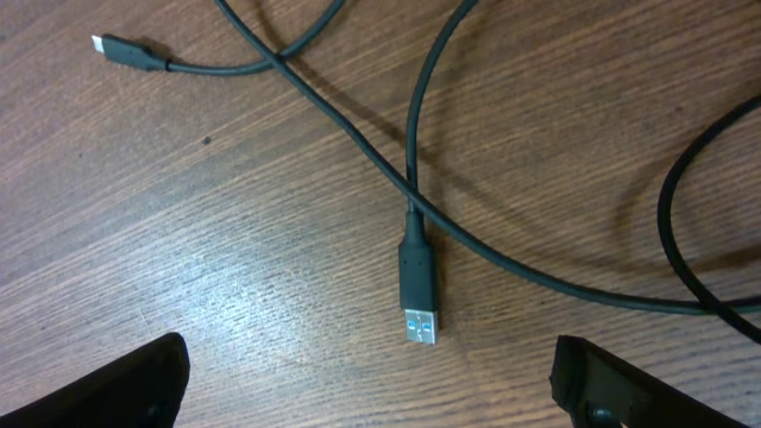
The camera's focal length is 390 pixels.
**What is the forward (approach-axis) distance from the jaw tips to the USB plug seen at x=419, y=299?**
4.5 cm

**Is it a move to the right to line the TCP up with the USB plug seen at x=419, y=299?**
yes

